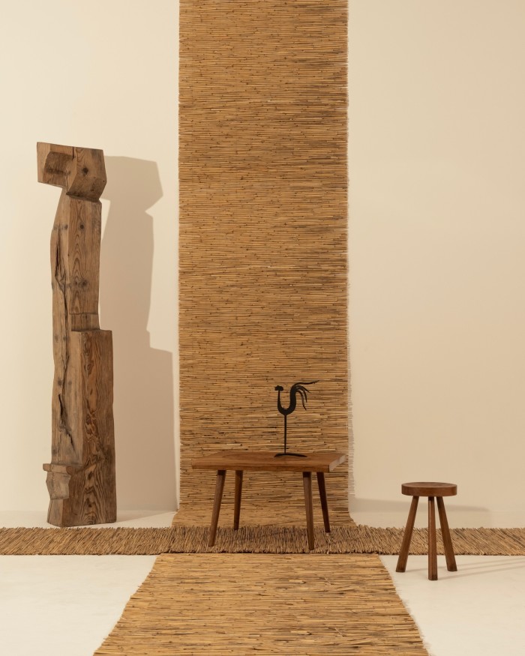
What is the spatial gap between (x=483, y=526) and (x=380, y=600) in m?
1.61

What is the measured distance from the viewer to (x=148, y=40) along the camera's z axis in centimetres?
494

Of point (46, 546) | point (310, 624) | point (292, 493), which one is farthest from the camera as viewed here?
point (292, 493)

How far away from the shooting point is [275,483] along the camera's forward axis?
185 inches

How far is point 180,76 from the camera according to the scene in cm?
489

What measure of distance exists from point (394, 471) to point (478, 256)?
4.33ft

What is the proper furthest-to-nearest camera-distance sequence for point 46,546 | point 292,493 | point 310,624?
point 292,493, point 46,546, point 310,624

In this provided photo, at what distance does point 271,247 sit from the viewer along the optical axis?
4809mm

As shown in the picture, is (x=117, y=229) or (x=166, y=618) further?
(x=117, y=229)

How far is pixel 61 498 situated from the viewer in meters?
4.35

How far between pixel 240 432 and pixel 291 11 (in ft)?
8.03

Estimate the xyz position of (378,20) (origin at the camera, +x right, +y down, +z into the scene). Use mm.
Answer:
(673, -1785, 4895)

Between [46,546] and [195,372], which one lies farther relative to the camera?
[195,372]

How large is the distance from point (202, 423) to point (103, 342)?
0.73 metres

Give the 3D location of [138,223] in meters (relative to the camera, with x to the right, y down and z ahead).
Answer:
(-0.72, -0.61, 4.91)

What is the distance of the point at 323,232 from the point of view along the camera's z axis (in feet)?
15.8

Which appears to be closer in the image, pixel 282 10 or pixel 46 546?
pixel 46 546

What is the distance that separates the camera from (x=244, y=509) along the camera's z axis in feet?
15.3

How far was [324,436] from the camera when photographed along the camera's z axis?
474 centimetres

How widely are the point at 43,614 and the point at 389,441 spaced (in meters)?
2.44

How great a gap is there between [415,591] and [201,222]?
2.50 m

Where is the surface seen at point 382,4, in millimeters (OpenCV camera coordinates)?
(696, -1880, 4902)

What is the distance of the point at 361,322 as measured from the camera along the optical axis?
4.82 metres
